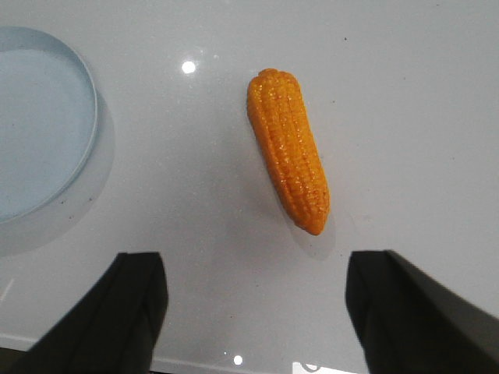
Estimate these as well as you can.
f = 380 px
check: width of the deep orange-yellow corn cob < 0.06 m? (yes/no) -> Yes
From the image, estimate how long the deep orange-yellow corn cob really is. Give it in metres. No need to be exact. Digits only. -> 0.14
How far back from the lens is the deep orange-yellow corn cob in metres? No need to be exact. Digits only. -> 0.29
